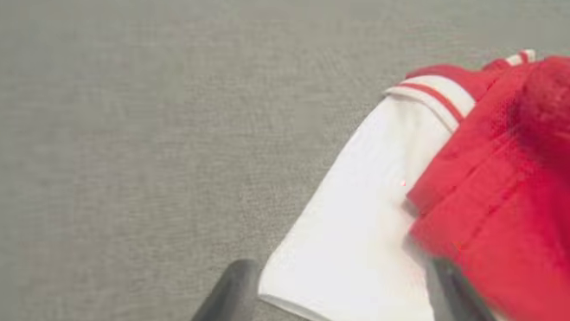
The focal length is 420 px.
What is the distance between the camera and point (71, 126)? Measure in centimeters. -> 20.6 cm
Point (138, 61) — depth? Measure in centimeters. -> 24.5 cm
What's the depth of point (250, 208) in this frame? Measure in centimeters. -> 17.9 cm
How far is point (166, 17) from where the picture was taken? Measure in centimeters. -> 28.1 cm
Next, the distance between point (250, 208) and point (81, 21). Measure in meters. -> 0.165 m
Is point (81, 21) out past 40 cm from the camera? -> Nope
